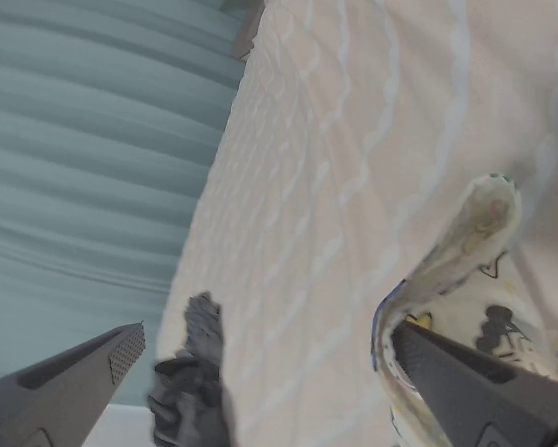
Of the spot at (320,15) and the spot at (93,123), the one in front from the camera's view is the spot at (320,15).
Of the spot at (176,228) and the spot at (139,5), the one in front from the camera's view is the spot at (139,5).
Of the spot at (306,263) and the spot at (210,248), the one in front from the camera's view is the spot at (306,263).
Measured in 3D, the distance from the spot at (93,232) to the spot at (176,228) is 47.1cm.
